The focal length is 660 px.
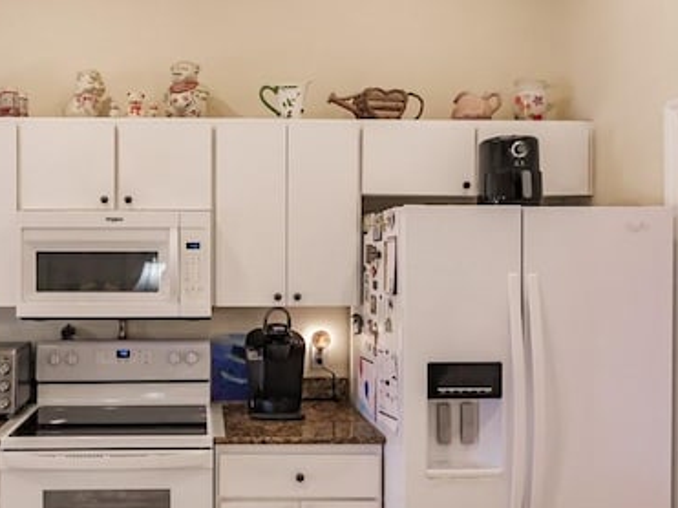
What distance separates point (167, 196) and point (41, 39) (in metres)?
1.02

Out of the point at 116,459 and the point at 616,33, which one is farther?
the point at 616,33

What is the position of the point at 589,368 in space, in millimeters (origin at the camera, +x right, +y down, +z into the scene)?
(803, 375, 2299)

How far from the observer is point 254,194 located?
2.66 metres

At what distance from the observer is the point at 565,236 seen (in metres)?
2.30

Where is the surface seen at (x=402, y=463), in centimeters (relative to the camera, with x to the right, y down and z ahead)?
(20, 69, 221)

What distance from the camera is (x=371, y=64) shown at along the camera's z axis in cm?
312

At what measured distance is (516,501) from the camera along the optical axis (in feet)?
7.24

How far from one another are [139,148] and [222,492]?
136cm

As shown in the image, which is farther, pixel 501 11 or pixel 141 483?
pixel 501 11

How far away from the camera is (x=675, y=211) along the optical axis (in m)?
2.36

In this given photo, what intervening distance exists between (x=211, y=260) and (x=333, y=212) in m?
0.53

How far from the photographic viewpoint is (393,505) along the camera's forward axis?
91.7 inches

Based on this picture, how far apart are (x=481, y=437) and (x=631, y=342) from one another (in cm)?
57

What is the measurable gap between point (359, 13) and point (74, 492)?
7.76ft

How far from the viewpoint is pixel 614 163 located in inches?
109

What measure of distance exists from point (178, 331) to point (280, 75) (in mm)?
1259

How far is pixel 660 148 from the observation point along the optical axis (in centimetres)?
248

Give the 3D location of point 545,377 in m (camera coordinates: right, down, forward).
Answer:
(0.65, 0.40, 2.25)

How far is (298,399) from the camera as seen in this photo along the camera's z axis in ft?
8.87
